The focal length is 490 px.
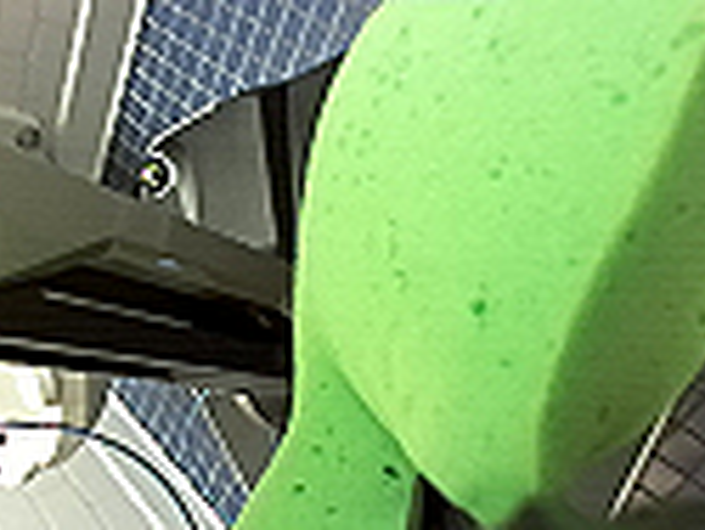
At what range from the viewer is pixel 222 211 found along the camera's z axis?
59.0cm

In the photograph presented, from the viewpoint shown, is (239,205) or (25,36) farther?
(25,36)

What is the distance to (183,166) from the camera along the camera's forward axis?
2.066 feet

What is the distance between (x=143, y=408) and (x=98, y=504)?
235 millimetres

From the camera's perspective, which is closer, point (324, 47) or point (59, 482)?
point (324, 47)

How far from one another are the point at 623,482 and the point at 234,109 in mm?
537

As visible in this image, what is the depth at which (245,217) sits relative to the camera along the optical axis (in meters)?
0.568

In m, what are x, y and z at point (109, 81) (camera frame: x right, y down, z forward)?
(-0.542, -0.412, 1.139)

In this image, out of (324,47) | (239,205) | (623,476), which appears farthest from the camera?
(324,47)

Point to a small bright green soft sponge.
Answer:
(527, 239)

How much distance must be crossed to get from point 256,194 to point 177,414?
0.822 m

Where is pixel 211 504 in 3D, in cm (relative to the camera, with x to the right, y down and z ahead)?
(-32.5, 55.6, 115.5)

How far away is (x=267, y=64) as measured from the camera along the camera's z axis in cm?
90.7

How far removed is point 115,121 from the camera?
3.930 ft

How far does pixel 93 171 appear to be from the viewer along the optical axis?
1.238 m

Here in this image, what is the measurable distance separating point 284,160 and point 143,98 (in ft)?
2.314

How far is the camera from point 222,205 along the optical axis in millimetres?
590

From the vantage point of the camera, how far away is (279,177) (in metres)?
0.573
